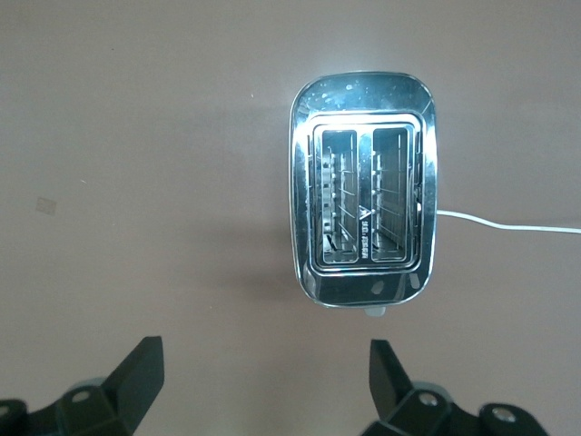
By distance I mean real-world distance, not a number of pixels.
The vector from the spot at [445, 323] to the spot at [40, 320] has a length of 67.4cm.
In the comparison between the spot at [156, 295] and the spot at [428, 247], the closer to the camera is the spot at [428, 247].
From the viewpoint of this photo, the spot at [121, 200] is 54.9cm away.
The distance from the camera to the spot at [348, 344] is 59.1cm.
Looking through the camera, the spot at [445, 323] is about 58.8cm away.
